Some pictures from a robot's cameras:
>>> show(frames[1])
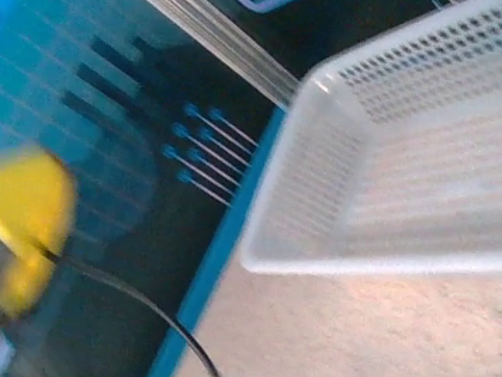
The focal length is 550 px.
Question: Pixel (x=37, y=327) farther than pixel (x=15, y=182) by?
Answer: roughly 50.8cm

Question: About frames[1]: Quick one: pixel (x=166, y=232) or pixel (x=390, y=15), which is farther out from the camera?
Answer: pixel (x=166, y=232)

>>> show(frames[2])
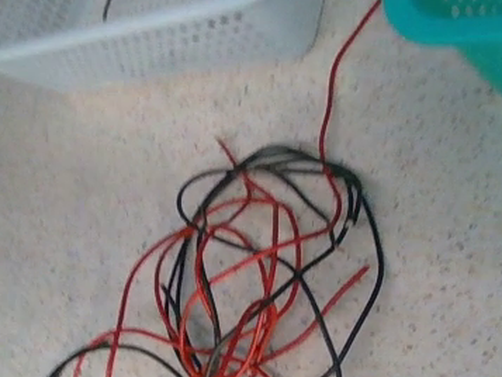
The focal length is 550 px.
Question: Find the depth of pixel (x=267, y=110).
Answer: roughly 41.1cm

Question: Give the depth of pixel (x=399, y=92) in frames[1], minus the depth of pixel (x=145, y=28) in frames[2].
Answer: 27.2cm

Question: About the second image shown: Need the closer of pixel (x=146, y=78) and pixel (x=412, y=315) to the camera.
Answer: pixel (x=412, y=315)

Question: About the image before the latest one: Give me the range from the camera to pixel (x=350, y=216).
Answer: roughly 63.1cm

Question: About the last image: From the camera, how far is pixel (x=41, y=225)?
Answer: roughly 47.7cm

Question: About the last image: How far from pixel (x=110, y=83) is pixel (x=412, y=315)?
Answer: roughly 33.4cm

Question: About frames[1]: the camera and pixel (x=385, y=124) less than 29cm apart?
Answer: no

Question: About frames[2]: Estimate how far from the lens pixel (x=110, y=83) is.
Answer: roughly 49.8cm

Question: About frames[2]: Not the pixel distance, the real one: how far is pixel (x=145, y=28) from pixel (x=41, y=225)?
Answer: roughly 21.9cm

